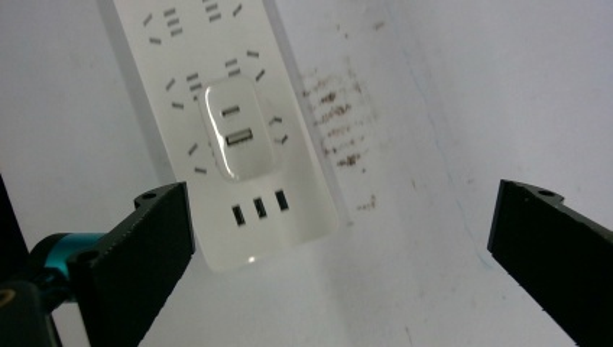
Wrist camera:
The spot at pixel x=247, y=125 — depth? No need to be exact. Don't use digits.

Nineteen centimetres.

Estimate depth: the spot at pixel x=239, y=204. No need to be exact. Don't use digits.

Nineteen centimetres.

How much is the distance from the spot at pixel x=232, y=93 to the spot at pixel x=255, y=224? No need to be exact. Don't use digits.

Eight centimetres.

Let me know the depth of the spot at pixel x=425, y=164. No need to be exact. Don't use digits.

Twenty-two centimetres.

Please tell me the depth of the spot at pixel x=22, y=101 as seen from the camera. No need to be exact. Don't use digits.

Twenty-two centimetres.

